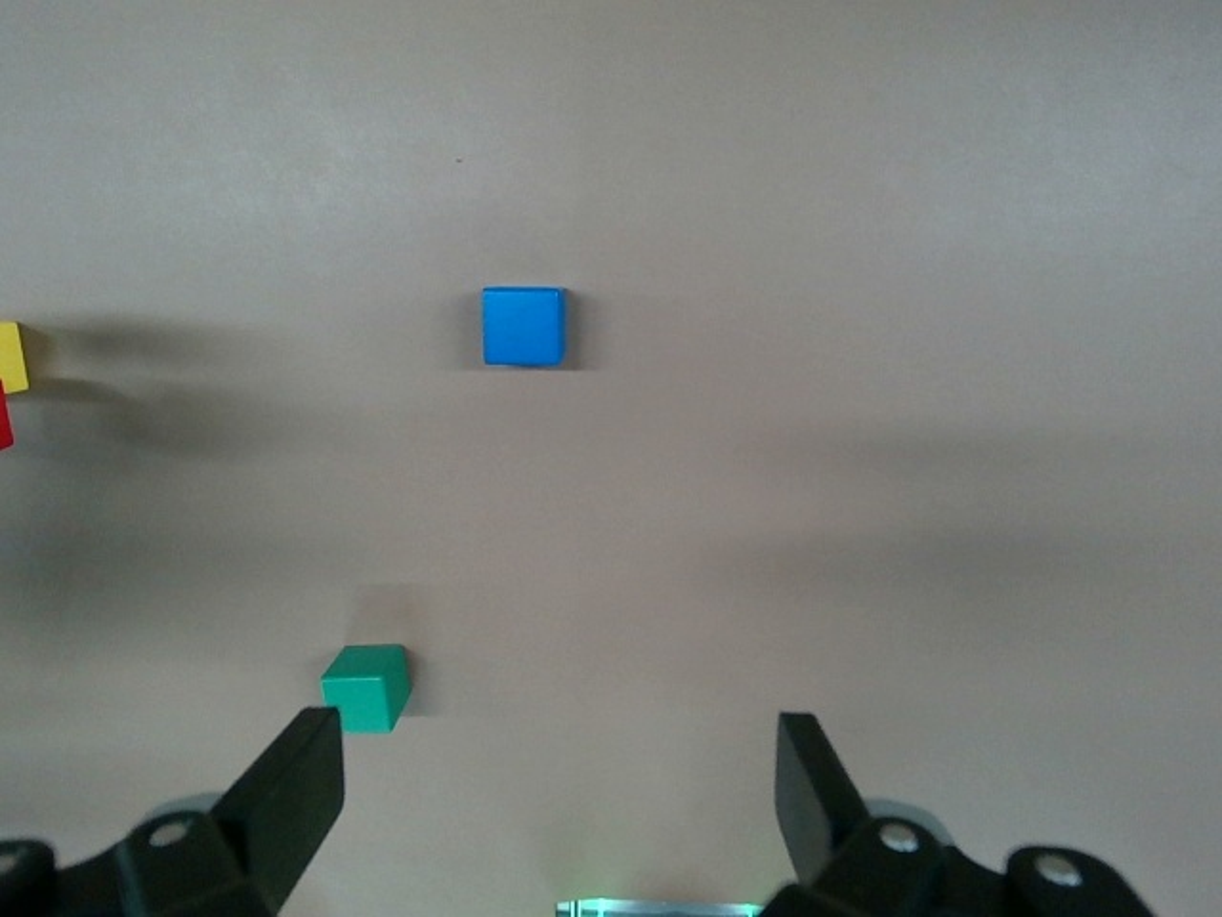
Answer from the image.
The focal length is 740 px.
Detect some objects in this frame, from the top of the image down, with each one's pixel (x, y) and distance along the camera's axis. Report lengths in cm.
1. blue cube: [522, 325], 48.2 cm
2. yellow cube: [14, 377], 53.3 cm
3. green cube: [369, 686], 55.4 cm

